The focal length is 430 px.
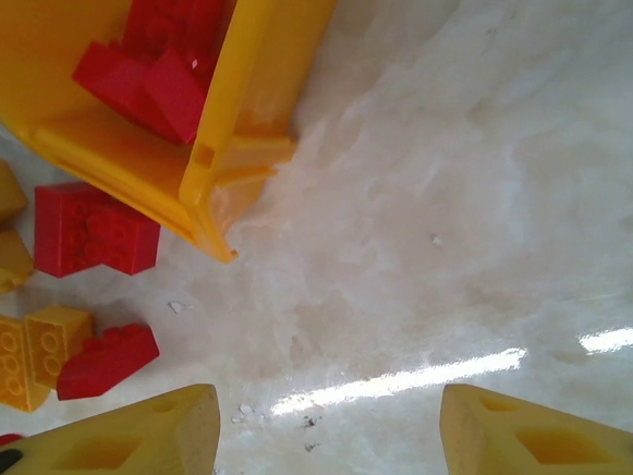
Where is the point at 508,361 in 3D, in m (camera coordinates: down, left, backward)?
(0.058, -0.090, -0.198)

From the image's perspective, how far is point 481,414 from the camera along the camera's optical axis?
0.241 feet

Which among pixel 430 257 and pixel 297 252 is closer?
pixel 430 257

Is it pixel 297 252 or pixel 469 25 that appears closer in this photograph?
pixel 469 25

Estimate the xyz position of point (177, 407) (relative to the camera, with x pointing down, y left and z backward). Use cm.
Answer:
(3.1, 2.6, -7.8)

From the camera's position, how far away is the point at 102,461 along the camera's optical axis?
7.2 cm

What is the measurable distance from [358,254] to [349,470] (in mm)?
126

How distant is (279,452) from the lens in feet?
0.827

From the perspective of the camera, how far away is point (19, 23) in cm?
17.3

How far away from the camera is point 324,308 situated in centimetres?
22.3

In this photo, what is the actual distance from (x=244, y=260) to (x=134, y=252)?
59mm

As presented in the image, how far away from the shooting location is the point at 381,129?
195 millimetres

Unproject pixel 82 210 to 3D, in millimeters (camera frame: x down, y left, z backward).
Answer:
(-14, 126, -232)

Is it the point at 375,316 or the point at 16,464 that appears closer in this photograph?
the point at 16,464

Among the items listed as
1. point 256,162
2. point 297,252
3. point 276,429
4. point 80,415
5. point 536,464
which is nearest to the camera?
point 536,464

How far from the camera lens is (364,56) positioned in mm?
191

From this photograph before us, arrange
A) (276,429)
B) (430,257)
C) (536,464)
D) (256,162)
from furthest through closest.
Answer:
(276,429)
(430,257)
(256,162)
(536,464)

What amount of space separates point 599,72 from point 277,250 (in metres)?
0.161

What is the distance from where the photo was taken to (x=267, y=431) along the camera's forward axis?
0.251 m

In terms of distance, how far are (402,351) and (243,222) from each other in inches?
4.14

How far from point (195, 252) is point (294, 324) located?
0.069 m

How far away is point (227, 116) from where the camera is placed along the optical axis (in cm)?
13.4

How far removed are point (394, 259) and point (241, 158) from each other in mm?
91
